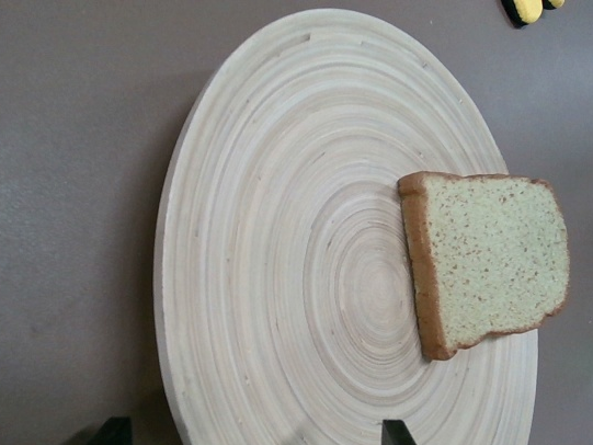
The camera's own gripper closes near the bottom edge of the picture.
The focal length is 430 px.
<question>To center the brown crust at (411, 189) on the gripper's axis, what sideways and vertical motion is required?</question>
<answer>right: 8.8 cm and up: 10.2 cm</answer>
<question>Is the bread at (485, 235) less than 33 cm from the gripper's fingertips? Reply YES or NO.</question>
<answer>YES</answer>
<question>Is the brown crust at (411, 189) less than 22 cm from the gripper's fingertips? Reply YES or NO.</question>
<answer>YES</answer>
